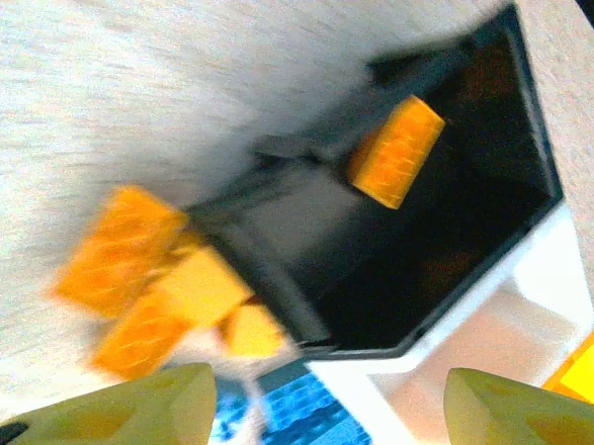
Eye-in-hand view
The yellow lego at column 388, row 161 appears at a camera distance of 23 centimetres.
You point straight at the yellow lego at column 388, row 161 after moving 3 centimetres to the right and 1 centimetre up.
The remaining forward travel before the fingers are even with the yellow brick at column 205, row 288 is 10 centimetres.
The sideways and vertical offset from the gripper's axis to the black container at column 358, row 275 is 2 centimetres to the right and 7 centimetres down.
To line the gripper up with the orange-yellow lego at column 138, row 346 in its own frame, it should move 10 centimetres to the left and 7 centimetres down.
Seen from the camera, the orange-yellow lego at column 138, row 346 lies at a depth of 20 centimetres.
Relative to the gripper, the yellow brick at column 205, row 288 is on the left.
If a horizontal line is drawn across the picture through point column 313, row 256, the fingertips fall below it.
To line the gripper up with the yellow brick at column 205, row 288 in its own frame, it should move 6 centimetres to the left and 4 centimetres down.
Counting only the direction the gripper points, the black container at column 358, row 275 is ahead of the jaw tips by 16 centimetres.
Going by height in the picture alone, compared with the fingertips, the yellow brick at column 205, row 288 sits higher.
